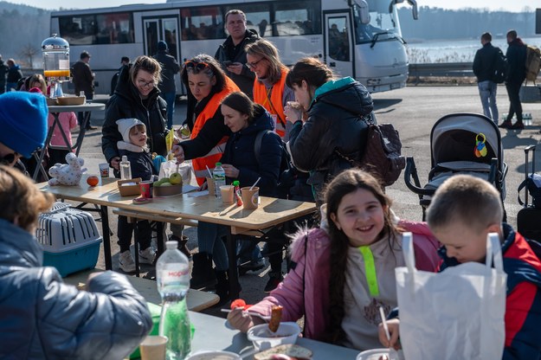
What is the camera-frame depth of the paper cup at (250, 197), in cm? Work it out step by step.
Edges: (249, 186), (249, 209)
Actual size across the line of sight ~ 15.6 cm
Size in pixels = 209 - 186 = 23 px
Focal length ~ 720 px
Depth = focal length * actual size / size in pixels = 720 * 15.6 / 23 = 488.3 cm
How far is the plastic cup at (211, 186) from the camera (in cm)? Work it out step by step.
Edges: (210, 177), (212, 195)
Actual size across the line of sight ~ 13.6 cm
Size in pixels = sqrt((212 - 210)**2 + (195 - 177)**2) = 18 px
Depth = focal length * actual size / size in pixels = 720 * 13.6 / 18 = 544.0 cm
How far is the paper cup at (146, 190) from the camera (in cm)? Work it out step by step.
Edges: (146, 180), (146, 198)
Actual size across the line of sight ~ 13.3 cm
Size in pixels = 198 - 180 = 18 px
Depth = focal length * actual size / size in pixels = 720 * 13.3 / 18 = 532.0 cm
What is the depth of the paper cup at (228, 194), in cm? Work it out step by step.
Edges: (227, 185), (227, 204)
Actual size across the line of sight ~ 13.4 cm
Size in pixels = 204 - 185 = 19 px
Depth = focal length * actual size / size in pixels = 720 * 13.4 / 19 = 507.8 cm
